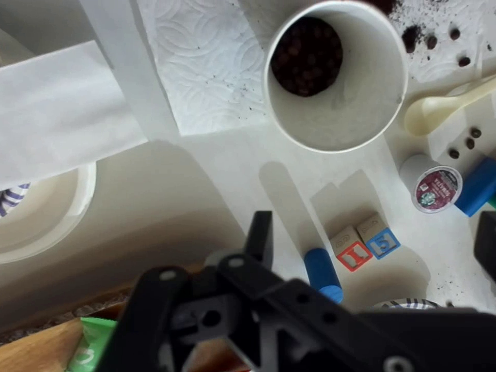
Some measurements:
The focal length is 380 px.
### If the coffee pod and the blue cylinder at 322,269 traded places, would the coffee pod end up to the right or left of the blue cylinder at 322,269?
left

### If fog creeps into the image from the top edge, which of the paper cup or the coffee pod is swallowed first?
the paper cup

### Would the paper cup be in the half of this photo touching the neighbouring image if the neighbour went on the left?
no

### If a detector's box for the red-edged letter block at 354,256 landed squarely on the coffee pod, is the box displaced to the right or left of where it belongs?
right

